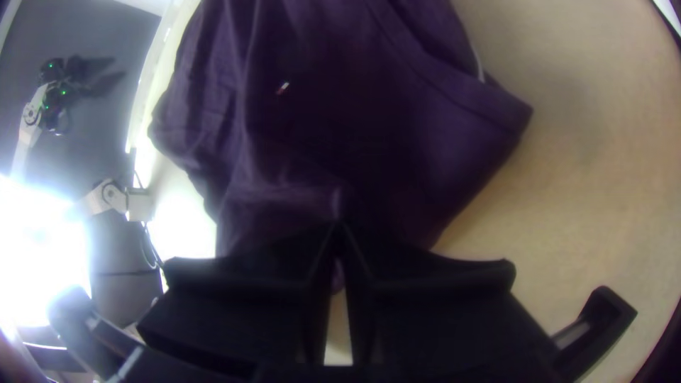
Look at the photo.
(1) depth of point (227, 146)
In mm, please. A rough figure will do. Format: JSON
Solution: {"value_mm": 207}
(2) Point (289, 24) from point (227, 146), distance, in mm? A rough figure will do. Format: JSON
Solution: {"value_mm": 121}
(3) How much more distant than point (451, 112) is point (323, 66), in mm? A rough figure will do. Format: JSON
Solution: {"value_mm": 43}
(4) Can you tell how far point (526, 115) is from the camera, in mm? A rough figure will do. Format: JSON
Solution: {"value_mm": 90}
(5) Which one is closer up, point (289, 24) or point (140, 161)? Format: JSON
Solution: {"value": "point (289, 24)"}
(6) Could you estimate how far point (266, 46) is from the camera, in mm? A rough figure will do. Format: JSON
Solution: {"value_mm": 176}
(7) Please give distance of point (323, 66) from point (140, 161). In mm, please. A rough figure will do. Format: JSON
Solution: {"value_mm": 632}
